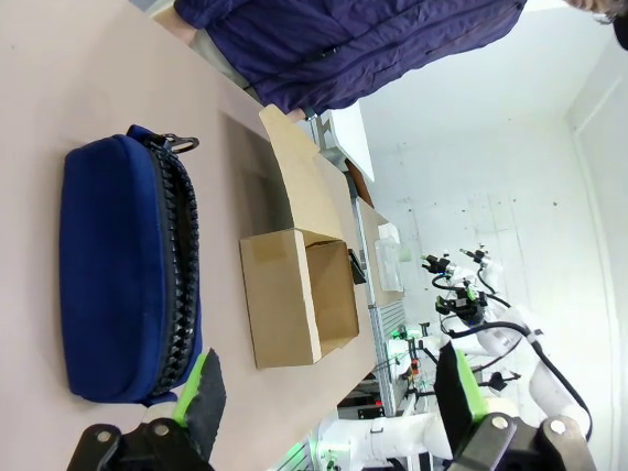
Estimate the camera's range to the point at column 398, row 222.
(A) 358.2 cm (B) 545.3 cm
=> A
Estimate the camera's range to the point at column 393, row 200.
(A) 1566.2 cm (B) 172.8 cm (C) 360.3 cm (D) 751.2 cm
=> C
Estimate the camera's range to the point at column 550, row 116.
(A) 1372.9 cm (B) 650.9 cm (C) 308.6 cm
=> C
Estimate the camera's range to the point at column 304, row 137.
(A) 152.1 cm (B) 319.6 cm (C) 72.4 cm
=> C
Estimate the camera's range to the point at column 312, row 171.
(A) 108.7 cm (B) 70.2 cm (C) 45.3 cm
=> B
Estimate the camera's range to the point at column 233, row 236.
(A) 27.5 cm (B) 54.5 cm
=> B
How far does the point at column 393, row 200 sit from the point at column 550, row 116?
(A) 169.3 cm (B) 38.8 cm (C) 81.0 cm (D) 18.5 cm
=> A
